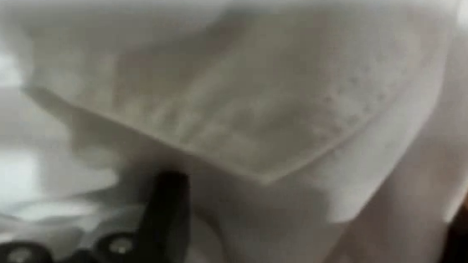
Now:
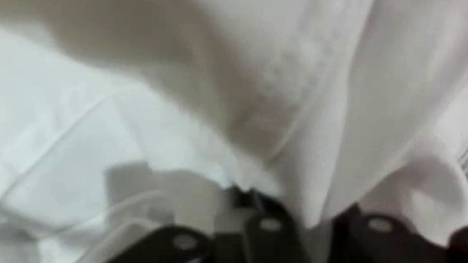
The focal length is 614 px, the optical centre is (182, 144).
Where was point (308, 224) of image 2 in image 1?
moved
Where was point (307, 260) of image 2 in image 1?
on the gripper
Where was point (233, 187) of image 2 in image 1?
moved
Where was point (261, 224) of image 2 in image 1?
on the gripper
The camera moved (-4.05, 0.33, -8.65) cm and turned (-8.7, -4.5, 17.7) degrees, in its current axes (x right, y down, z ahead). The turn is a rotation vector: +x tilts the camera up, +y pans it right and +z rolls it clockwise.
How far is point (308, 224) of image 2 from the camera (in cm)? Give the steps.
Same point in image 1: it moved, so can't triangulate
Depth ≈ 14.0 cm
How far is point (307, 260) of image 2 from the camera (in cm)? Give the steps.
Same point in image 1: it moves with the camera, so can't triangulate
Depth ≈ 11.7 cm
